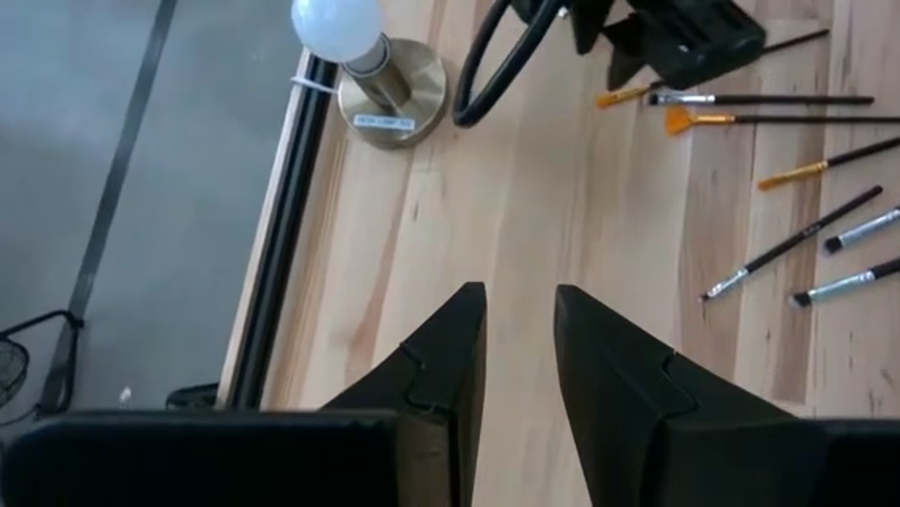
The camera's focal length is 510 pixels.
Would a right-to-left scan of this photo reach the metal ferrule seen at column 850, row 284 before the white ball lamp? Yes.
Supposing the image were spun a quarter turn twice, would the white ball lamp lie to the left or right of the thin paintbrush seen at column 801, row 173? Right.
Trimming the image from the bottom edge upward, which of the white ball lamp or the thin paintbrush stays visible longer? The white ball lamp.
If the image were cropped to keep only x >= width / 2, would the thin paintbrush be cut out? No.
